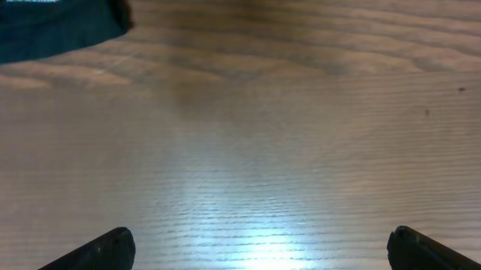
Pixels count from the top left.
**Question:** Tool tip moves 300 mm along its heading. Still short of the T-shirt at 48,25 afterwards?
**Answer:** Nope.

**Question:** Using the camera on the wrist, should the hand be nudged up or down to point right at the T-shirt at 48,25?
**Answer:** Up.

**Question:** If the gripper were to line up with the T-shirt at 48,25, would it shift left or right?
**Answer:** I'd say left.

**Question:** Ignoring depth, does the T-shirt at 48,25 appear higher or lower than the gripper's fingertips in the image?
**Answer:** The T-shirt at 48,25 is higher in the image.

